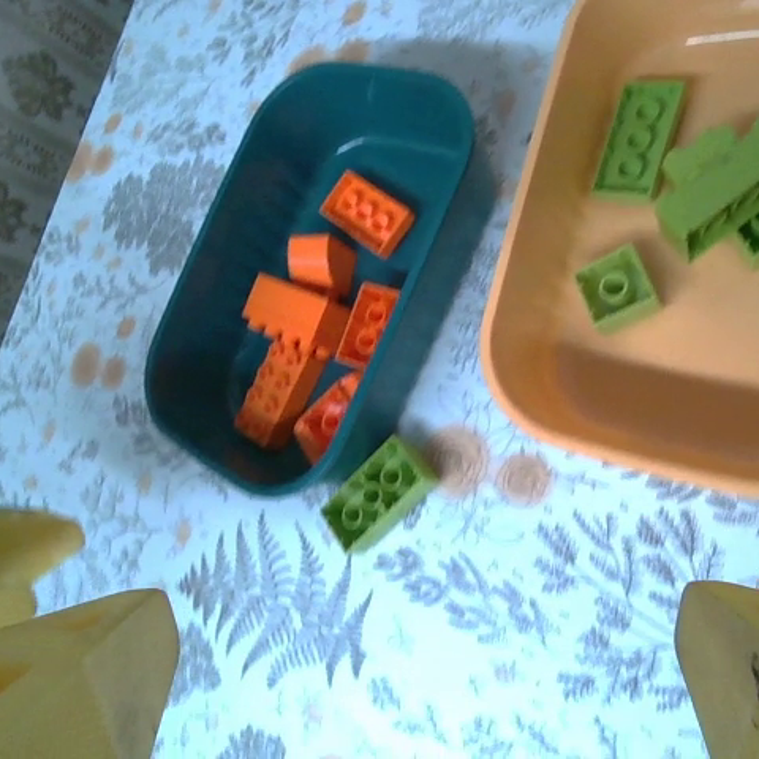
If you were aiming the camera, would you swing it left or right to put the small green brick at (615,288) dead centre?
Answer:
right
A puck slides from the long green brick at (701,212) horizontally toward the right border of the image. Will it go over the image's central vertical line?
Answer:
no
